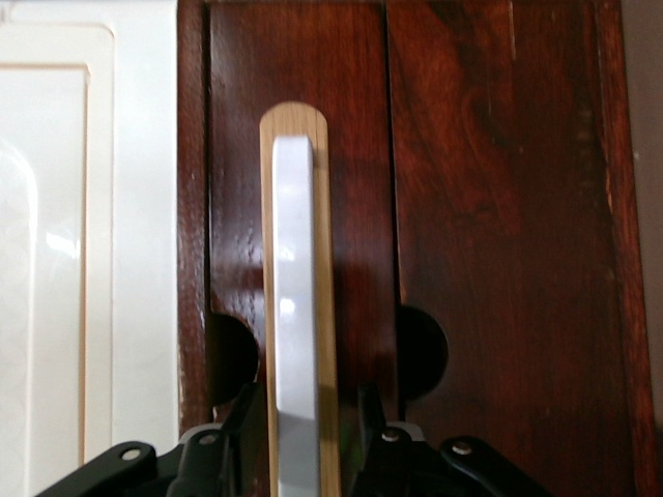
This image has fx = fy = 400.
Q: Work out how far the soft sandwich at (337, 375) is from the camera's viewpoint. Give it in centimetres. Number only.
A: Soft sandwich not visible.
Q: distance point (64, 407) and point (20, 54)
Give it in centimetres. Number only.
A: 15.5
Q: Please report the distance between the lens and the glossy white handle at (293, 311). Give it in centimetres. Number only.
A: 13.7
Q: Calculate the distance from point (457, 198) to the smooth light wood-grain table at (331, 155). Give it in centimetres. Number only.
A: Not visible.
